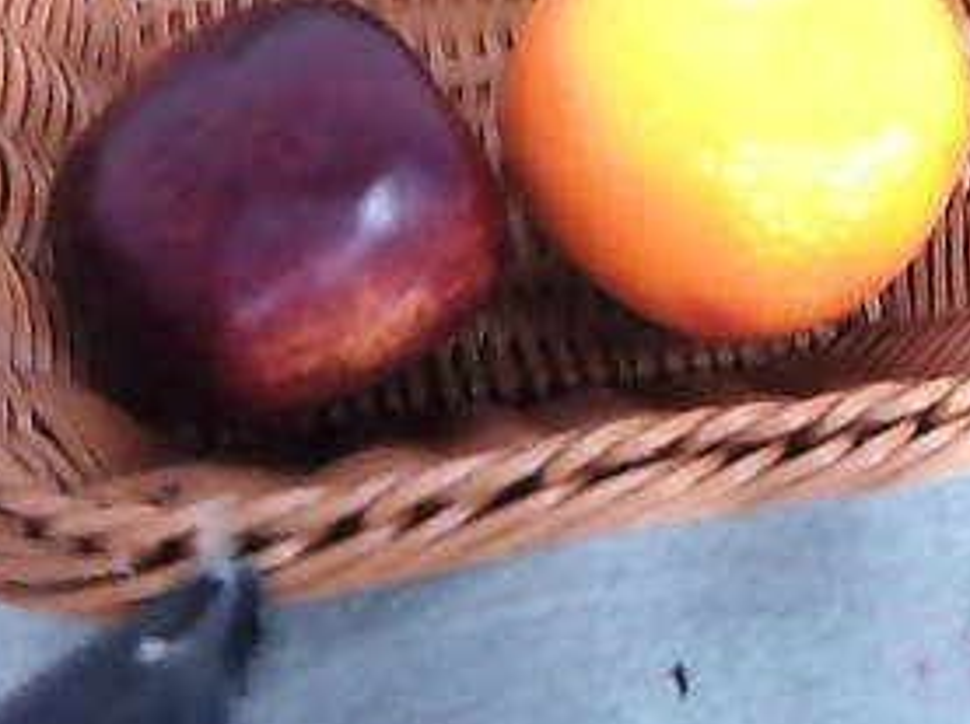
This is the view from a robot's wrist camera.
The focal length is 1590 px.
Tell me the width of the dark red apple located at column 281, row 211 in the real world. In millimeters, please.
63 millimeters.

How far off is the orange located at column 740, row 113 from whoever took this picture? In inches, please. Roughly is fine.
9 inches.

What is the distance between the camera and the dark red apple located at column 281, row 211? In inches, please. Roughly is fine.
9 inches.

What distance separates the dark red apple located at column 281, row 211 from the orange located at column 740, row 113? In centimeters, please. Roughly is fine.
7 centimeters.

